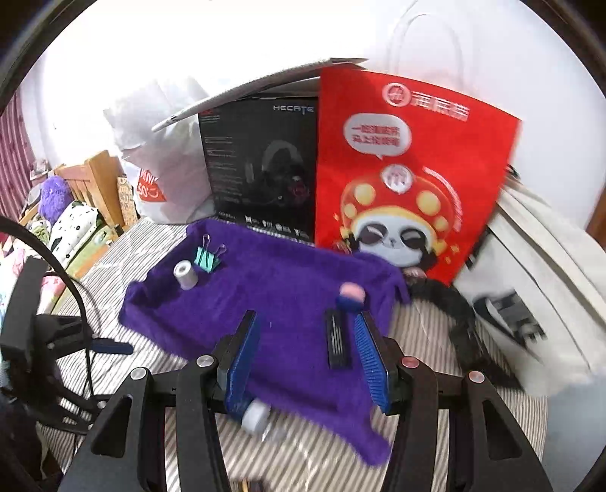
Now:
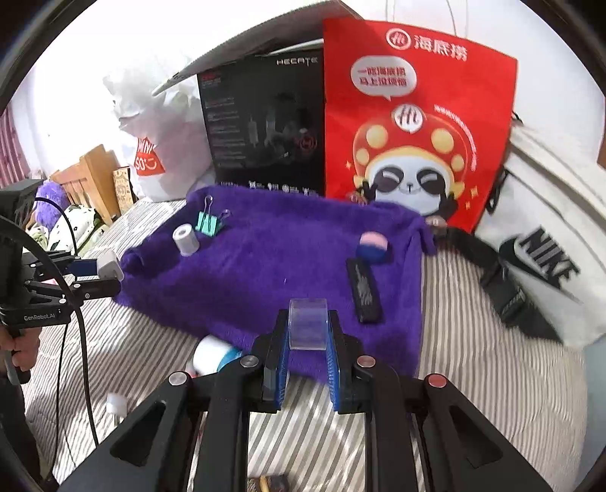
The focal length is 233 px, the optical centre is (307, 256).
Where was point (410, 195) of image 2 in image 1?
[392, 249]
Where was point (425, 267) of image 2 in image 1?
[398, 317]
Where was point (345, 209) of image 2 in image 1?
[330, 259]
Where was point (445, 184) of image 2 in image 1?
[426, 241]
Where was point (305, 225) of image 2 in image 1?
[293, 269]
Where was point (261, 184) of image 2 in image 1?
[257, 220]
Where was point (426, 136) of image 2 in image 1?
[412, 198]
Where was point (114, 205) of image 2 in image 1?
[117, 211]
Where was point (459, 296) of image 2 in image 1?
[426, 345]
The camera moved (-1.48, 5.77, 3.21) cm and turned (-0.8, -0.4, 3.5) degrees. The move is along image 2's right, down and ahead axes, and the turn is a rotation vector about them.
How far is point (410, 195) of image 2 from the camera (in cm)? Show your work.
Same point in image 1: (392, 249)
Lens distortion: too large to triangulate
Depth: about 27.3 cm
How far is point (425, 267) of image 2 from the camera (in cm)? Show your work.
Same point in image 1: (398, 317)
Lens distortion: too large to triangulate
Depth: about 26.1 cm
